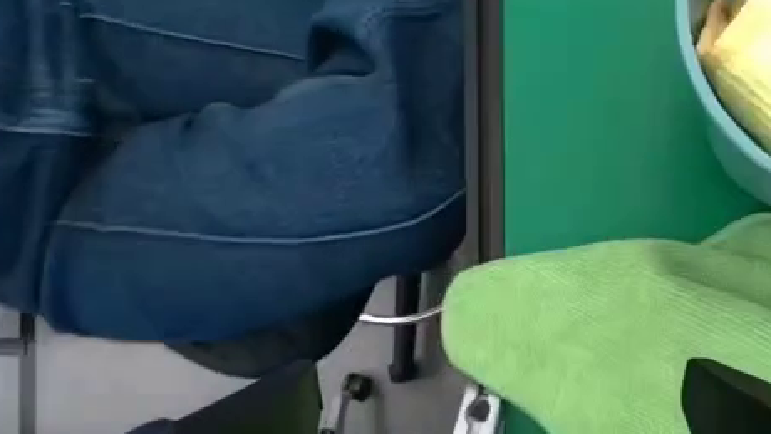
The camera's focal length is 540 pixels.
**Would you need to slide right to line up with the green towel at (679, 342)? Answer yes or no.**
Yes

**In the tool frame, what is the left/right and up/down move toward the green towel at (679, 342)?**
Right by 7.4 cm and down by 3.5 cm

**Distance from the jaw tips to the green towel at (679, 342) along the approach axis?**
Approximately 9.2 cm

